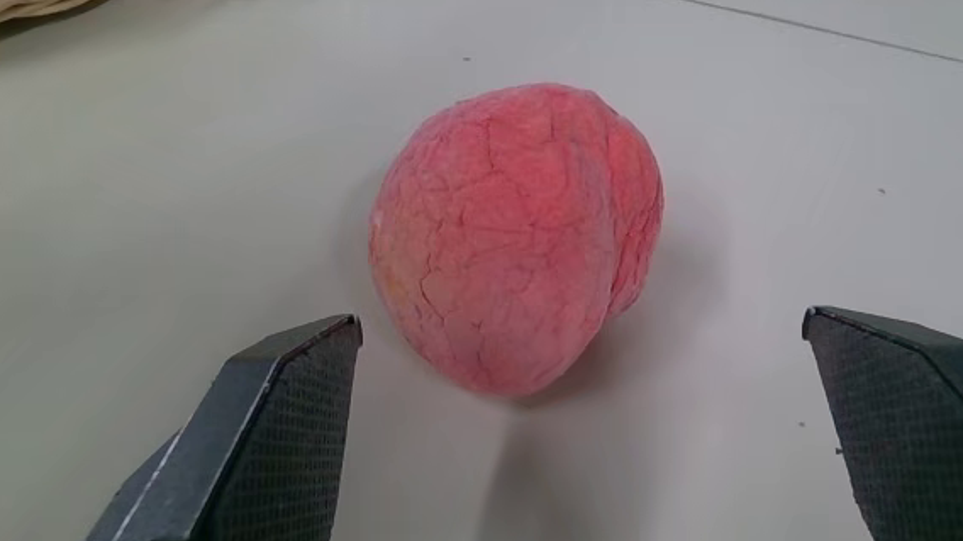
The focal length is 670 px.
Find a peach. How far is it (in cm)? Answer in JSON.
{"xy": [516, 236], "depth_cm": 12.2}
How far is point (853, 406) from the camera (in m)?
0.09
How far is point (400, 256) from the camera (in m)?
0.13
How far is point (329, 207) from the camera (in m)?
0.19
